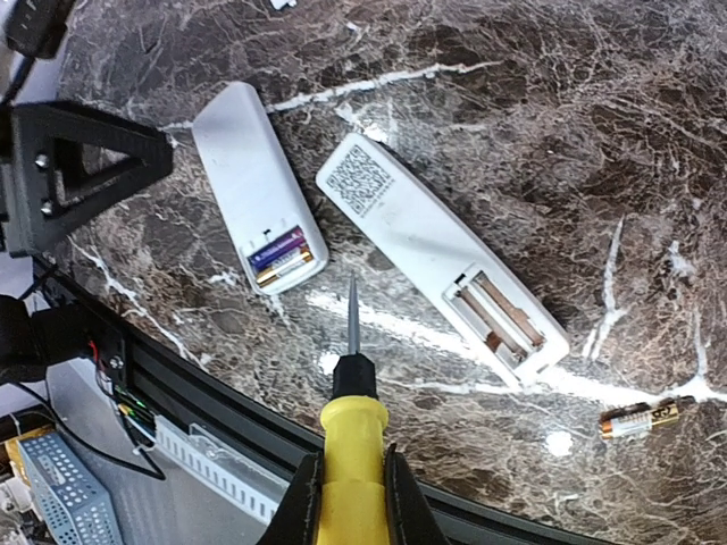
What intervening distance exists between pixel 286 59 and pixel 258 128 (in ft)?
0.17

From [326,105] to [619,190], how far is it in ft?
0.54

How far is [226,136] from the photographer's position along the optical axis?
22.4cm

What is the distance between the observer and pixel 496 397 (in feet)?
0.63

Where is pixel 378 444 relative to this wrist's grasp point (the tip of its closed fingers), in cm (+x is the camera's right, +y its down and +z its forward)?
(0.6, -0.9, -0.3)

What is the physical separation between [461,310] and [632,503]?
0.535 ft

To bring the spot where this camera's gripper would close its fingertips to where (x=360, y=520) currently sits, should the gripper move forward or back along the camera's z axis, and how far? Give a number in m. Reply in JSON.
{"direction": "back", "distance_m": 0.030}

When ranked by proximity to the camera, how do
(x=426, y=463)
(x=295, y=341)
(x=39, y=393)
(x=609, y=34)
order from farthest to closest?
(x=39, y=393), (x=295, y=341), (x=426, y=463), (x=609, y=34)

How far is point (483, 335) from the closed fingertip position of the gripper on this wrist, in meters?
0.10

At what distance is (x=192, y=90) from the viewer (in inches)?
10.13

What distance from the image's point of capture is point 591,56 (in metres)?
0.14

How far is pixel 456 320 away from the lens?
0.17 meters

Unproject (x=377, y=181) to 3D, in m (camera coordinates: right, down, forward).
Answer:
(0.012, -0.044, 0.182)

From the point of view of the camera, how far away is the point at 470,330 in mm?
173

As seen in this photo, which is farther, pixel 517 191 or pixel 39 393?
pixel 39 393

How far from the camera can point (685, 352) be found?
14.2 cm

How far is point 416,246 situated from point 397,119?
71mm

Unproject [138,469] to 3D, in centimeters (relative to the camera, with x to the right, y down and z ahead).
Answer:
(-20.0, 18.2, 29.2)

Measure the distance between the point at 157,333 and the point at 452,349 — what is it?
0.26m

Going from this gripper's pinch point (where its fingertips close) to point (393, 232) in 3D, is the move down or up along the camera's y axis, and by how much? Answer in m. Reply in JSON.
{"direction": "up", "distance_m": 0.071}

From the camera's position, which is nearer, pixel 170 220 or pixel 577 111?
pixel 577 111

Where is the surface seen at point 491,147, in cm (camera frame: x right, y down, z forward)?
(6.8, -6.2, 17.5)

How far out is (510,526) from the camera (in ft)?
0.64

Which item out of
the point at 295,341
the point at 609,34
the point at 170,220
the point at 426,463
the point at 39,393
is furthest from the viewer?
the point at 39,393

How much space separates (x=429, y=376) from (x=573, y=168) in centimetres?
13.1

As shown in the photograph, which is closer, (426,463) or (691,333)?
(691,333)

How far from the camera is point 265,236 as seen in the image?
222 millimetres
